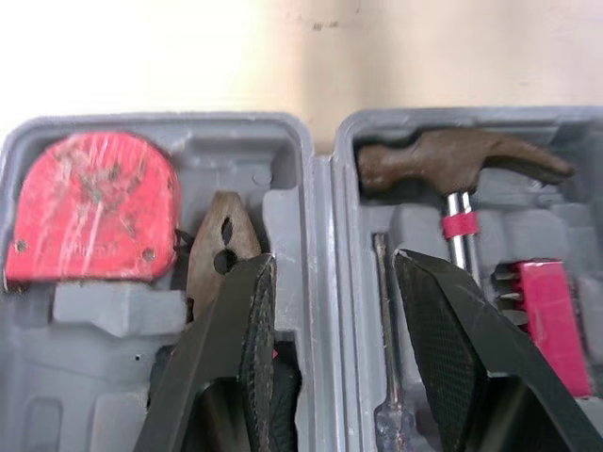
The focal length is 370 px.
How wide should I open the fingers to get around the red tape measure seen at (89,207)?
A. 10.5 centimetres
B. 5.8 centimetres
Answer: B
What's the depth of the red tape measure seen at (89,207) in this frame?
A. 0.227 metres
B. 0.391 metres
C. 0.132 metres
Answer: C
